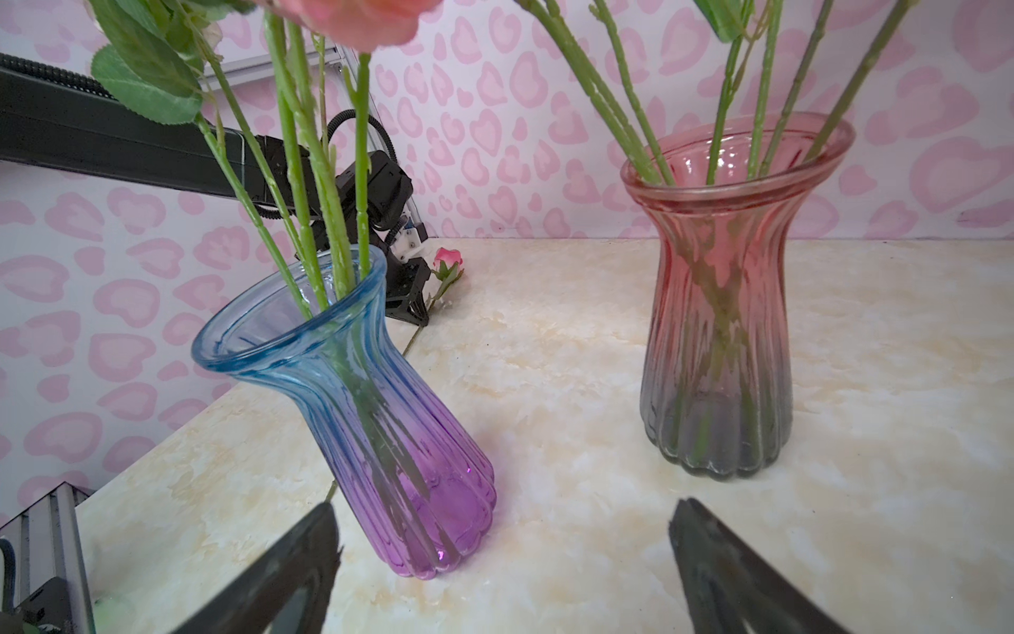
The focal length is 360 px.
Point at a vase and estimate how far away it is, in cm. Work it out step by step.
Pixel: (410, 467)
Edges: (263, 280), (490, 522)
Apparent span = sqrt((490 - 263)**2 + (522 - 280)**2) = 332 px
Physical span ~ 22.5 cm
Depth = focal length * physical span / apparent span = 360 * 22.5 / 332 = 24.4 cm
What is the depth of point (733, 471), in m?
0.255
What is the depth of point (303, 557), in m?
0.078
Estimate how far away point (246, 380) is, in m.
0.164
